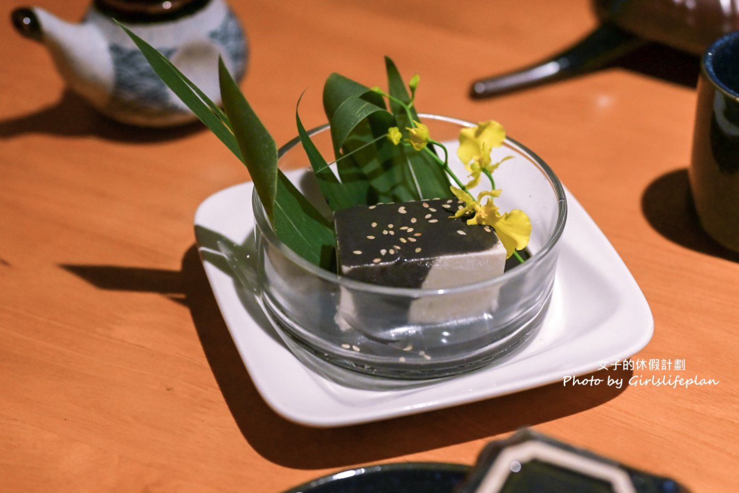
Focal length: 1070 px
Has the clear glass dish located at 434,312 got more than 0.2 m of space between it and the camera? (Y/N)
Y
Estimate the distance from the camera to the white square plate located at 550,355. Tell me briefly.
Roughly 0.356 m.
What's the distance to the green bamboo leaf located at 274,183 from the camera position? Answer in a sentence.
Its depth is about 0.347 m.
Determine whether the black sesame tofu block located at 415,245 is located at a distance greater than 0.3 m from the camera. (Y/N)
Y
